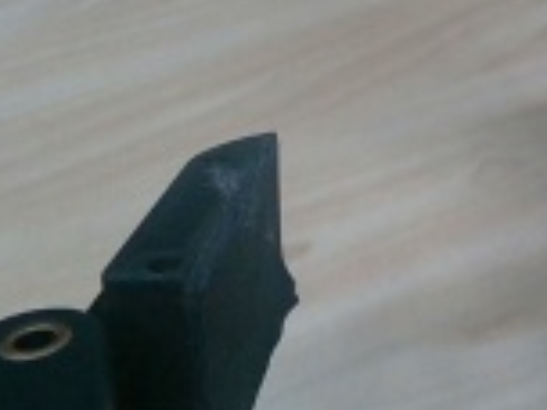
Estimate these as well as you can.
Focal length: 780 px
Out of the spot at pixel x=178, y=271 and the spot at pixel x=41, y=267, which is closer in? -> The spot at pixel x=178, y=271.
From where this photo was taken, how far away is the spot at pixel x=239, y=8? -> ~0.350 metres.
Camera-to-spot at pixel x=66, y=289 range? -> ~0.273 metres.
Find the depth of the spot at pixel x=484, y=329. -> ~0.243 metres.
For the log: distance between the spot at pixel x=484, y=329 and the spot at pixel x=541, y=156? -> ~0.076 metres.
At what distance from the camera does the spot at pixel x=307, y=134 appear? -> ~0.301 metres.
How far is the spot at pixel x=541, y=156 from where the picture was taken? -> ~0.280 metres.
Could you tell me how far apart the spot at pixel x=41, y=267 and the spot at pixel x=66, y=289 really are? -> ~0.014 metres.
